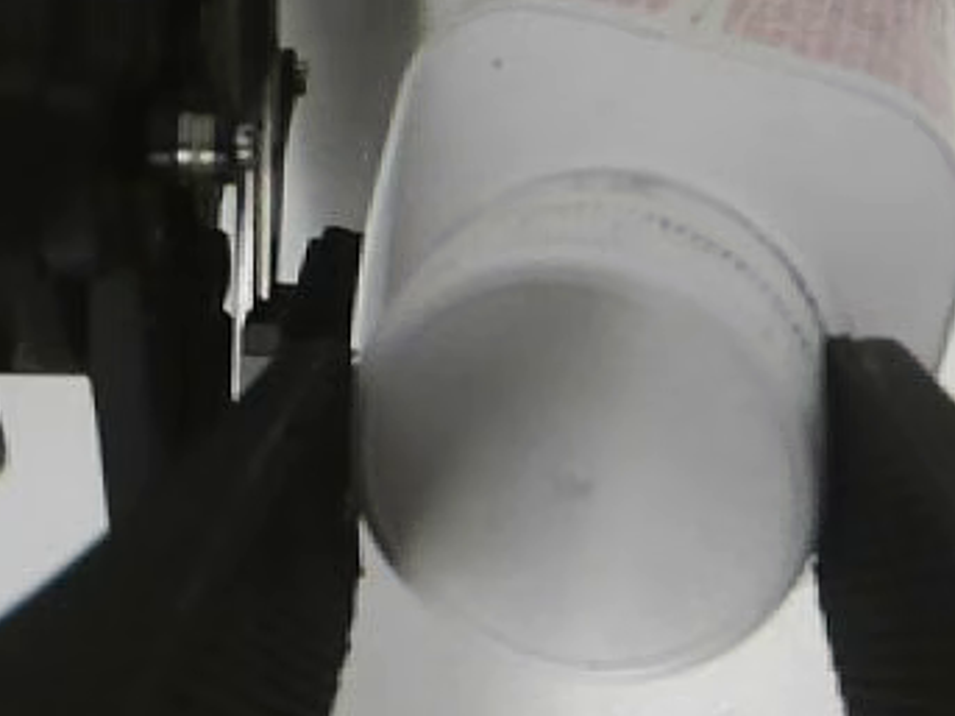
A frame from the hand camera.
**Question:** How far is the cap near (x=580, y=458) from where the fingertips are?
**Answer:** 1.1 centimetres

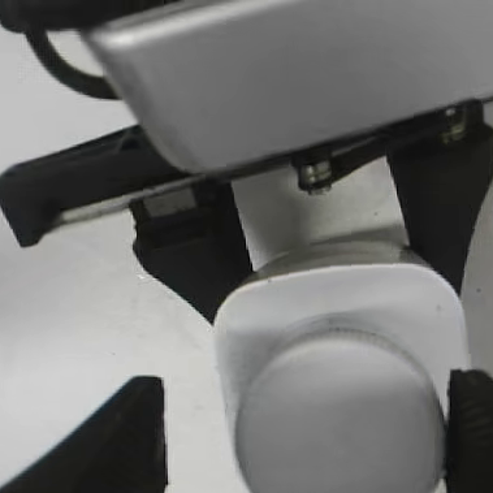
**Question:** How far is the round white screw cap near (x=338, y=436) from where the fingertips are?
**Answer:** 0.7 centimetres

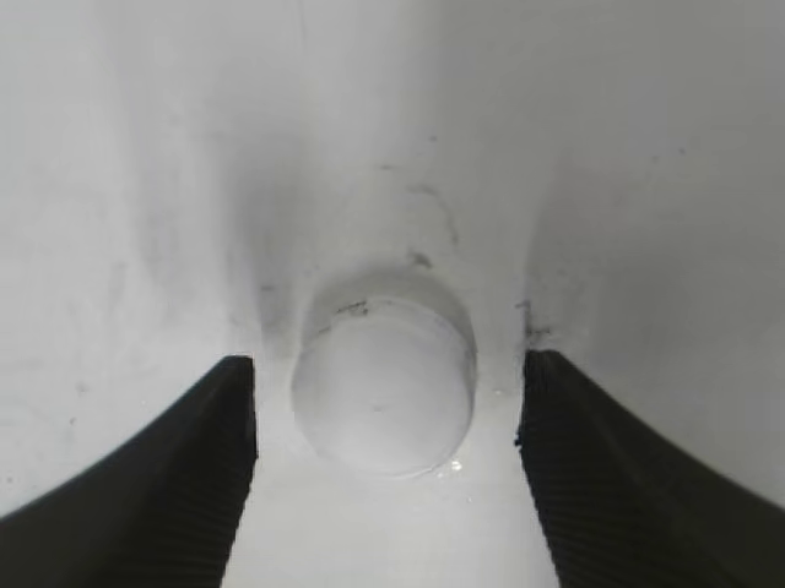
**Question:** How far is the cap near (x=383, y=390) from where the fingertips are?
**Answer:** 0.5 centimetres

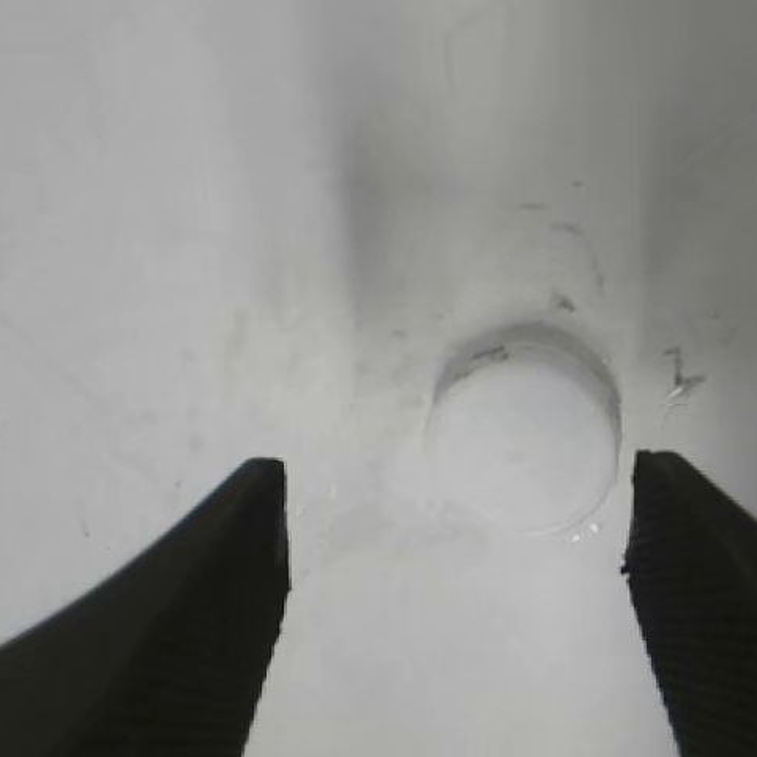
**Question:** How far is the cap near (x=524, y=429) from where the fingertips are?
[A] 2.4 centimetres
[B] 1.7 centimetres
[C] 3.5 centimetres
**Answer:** [C] 3.5 centimetres

